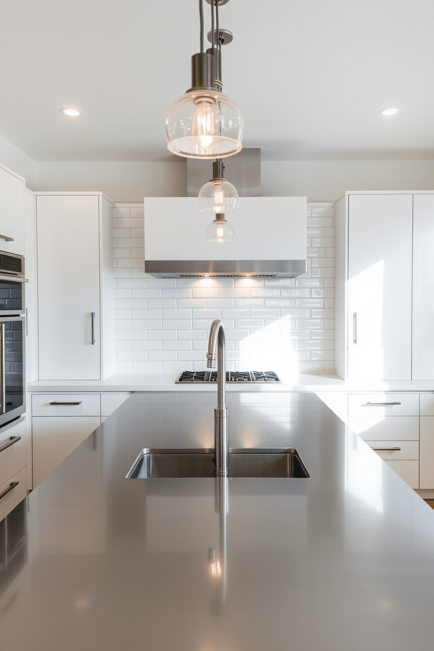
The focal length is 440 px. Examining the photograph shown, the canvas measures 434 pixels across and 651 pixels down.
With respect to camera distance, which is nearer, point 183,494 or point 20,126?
point 183,494

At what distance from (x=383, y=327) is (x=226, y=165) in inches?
66.2

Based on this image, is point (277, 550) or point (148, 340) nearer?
point (277, 550)

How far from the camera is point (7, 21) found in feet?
6.13

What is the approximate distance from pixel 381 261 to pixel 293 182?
104 cm

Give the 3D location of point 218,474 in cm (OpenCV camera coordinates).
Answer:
(0, 44, 129)

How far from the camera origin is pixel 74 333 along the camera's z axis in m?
3.26

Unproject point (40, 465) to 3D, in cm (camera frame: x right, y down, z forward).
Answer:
(-127, 101, 313)

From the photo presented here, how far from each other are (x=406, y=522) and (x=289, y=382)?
7.52ft

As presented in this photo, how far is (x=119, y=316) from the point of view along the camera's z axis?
366cm

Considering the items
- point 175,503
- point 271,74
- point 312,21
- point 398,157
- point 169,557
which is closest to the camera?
point 169,557

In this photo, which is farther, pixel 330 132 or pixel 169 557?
pixel 330 132

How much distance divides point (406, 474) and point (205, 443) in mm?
2255

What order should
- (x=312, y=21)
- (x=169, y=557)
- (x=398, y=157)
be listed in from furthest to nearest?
(x=398, y=157)
(x=312, y=21)
(x=169, y=557)

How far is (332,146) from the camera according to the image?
11.0 feet

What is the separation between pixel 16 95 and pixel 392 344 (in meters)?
2.97

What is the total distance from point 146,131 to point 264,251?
1.17 metres

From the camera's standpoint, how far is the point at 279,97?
2574mm

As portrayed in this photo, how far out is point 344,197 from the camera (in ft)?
10.8

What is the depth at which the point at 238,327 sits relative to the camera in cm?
366

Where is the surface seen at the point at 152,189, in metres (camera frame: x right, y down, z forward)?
(-0.54, -1.16, 3.70)

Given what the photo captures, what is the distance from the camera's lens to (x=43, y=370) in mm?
3271

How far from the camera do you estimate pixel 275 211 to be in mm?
3146
